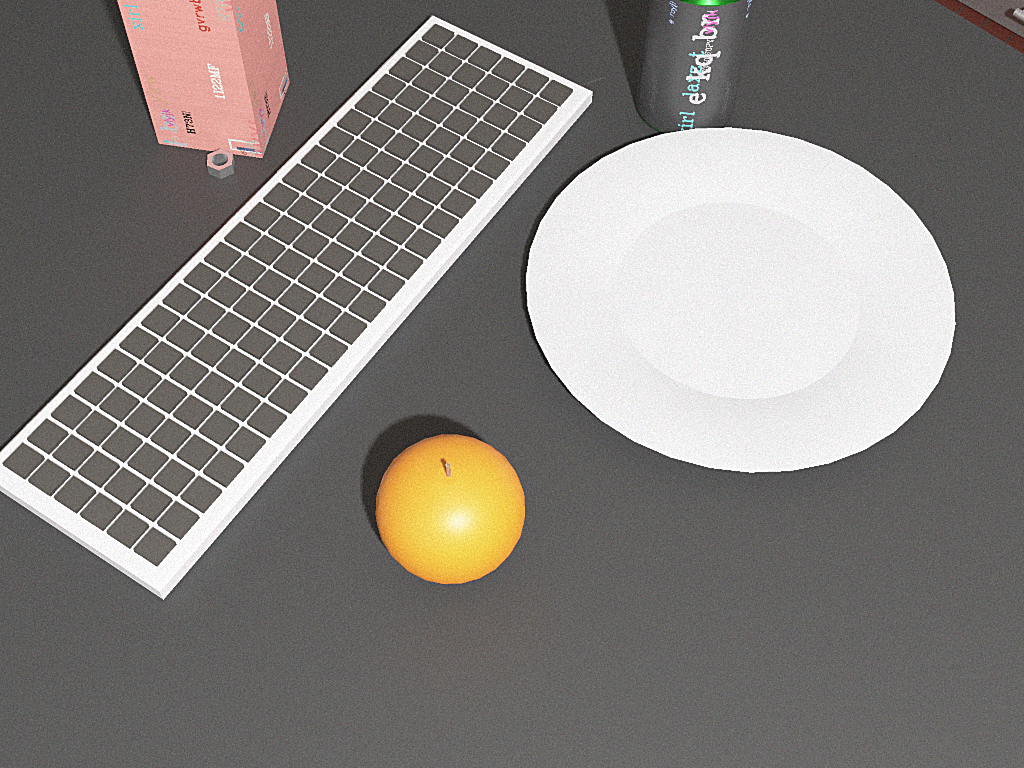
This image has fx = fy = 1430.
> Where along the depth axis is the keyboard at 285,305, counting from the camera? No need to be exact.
About 0.85 m.
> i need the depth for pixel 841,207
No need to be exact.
About 0.90 m.
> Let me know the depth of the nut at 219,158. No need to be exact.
About 0.93 m.
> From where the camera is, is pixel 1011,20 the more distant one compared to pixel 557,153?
Yep.
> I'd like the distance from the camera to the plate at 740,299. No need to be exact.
About 0.87 m.
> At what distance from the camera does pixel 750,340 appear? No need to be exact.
About 0.85 m.
